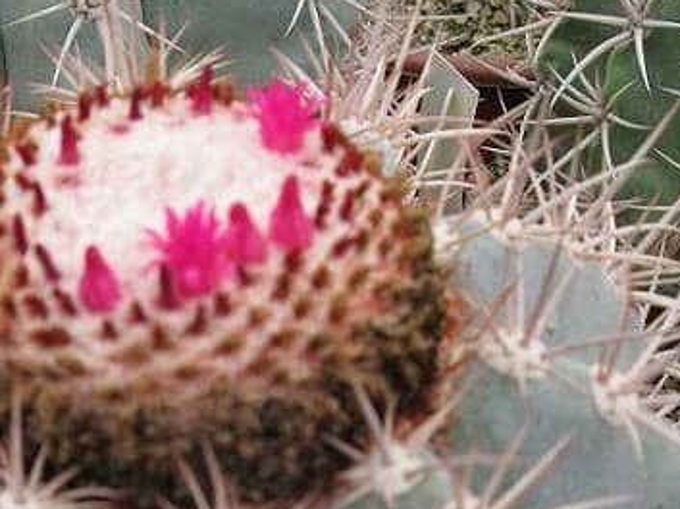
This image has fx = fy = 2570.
narrower than 2.7 centimetres, the small pink bloom at pixel 193,251? Reply YES or NO.
YES
